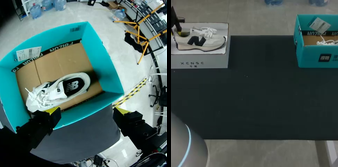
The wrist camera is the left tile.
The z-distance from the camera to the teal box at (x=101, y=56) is 233 millimetres.
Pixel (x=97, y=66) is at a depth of 290 millimetres.
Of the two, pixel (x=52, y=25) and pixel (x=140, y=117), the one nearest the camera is pixel (x=140, y=117).
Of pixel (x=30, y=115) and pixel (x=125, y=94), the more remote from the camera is pixel (x=125, y=94).
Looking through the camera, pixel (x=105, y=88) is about 303 millimetres away.
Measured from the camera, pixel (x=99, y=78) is 316 millimetres away.
